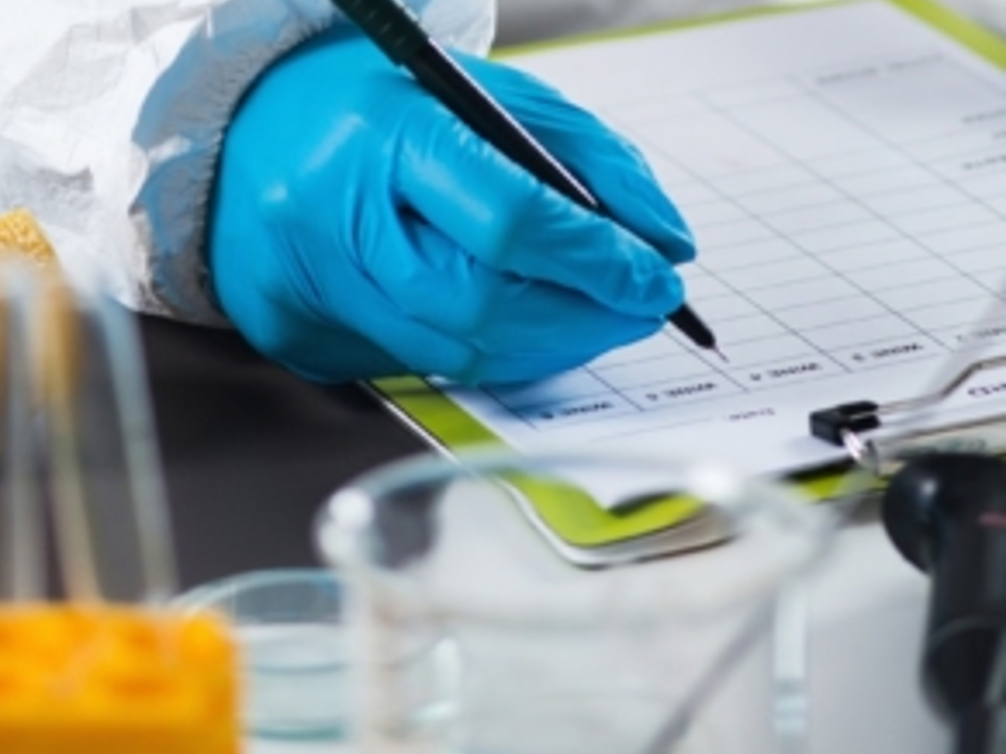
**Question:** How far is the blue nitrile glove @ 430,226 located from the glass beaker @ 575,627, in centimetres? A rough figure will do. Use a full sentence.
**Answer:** In the real scene, the blue nitrile glove @ 430,226 and the glass beaker @ 575,627 are separated by 23 cm, point to point.

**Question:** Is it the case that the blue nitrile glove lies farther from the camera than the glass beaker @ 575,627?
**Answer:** Yes.

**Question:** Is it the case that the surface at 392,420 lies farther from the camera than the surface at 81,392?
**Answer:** Yes.

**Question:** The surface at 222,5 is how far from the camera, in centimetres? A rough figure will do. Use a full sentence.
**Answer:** The z-distance from the camera to the surface at 222,5 is 80 cm.

